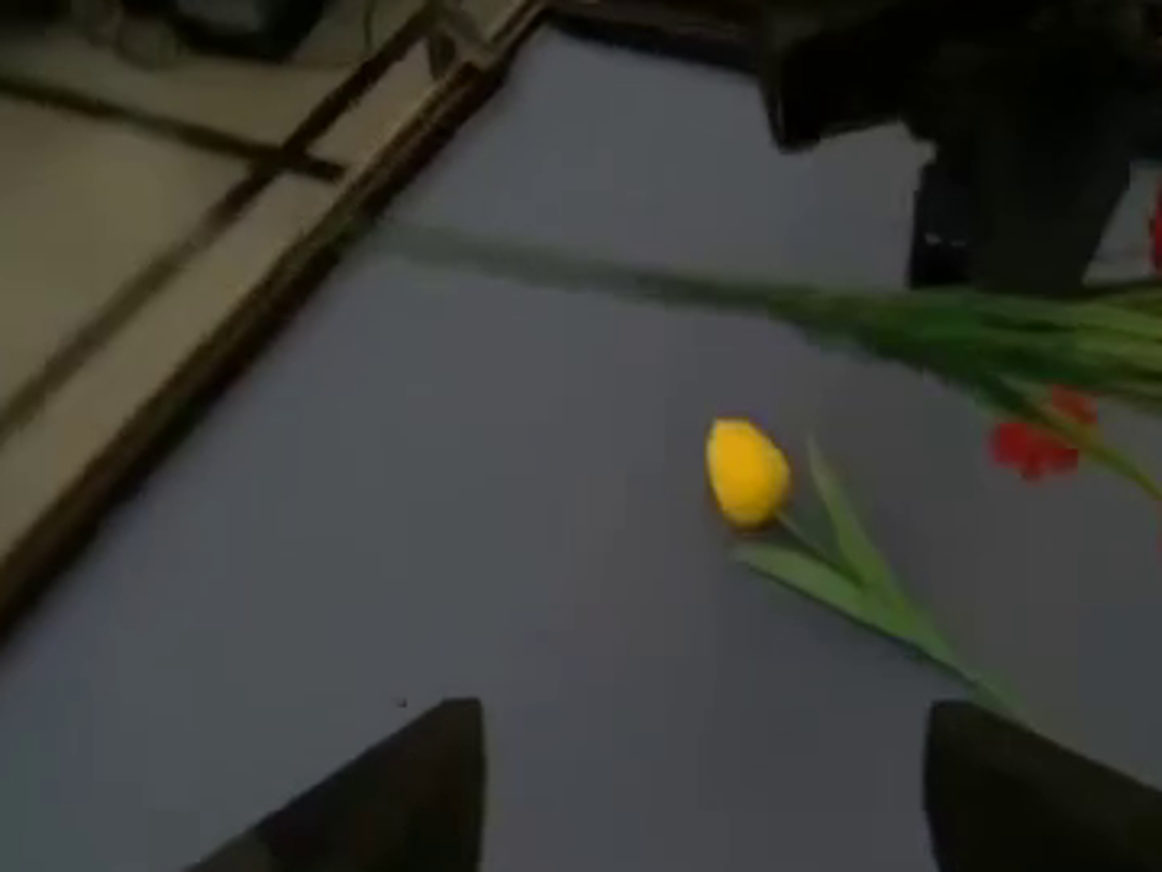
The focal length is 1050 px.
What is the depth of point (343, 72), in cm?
231.1
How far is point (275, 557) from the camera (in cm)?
47.8
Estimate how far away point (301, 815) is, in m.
0.077
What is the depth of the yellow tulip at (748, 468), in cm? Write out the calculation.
Physical size ≈ 4.8 cm
Edge pixels: (748, 424), (748, 528)
Apparent size = 528 - 424 = 104 px
Depth = focal length · physical size / apparent size = 1050 · 4.8 / 104 = 48.5 cm
